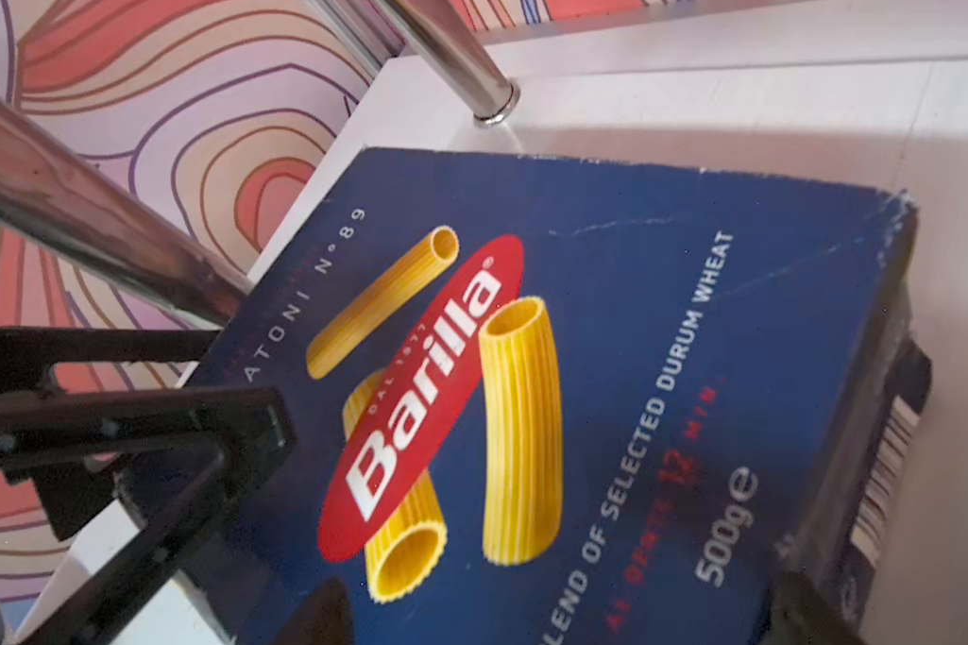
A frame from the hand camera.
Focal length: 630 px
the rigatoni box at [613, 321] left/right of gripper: right
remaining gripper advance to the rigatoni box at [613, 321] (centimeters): 5.7
